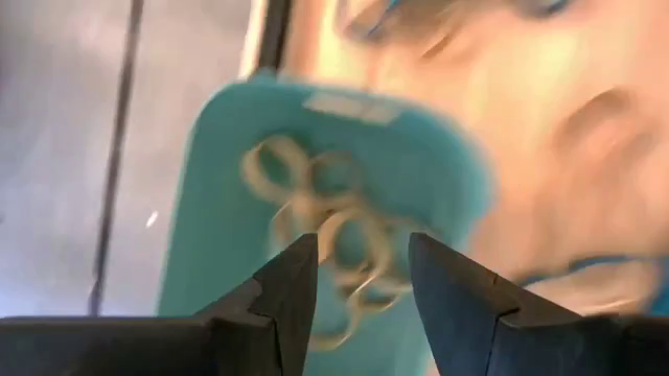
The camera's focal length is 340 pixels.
Is the teal basket near x=425, y=178 sitting left or right of the fingertips? -> right
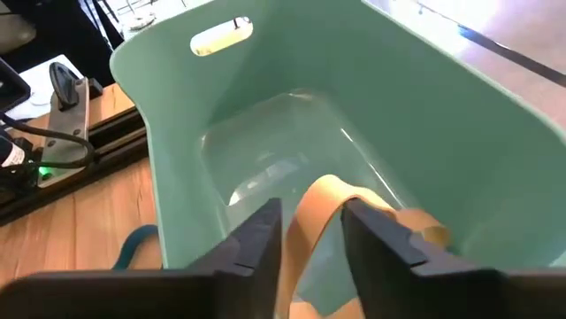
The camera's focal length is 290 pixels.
Is the teal basket near x=332, y=97 sitting left or right of the fingertips? -> right
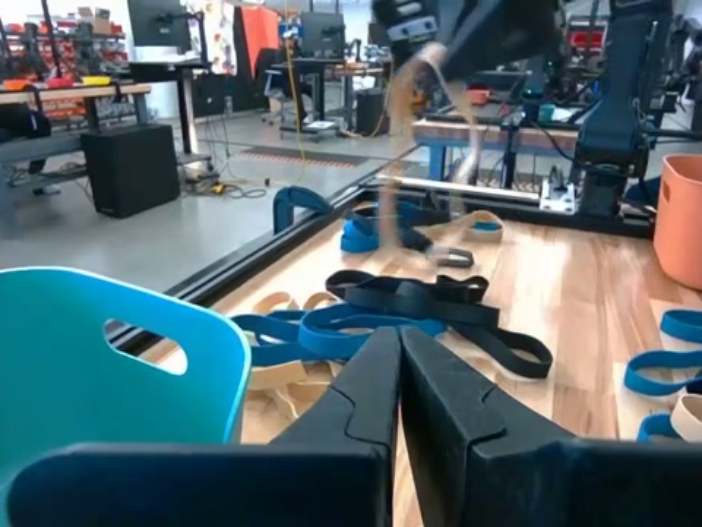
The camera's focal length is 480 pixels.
Is the teal basket near x=12, y=382 sitting left or right of the fingertips? -> left
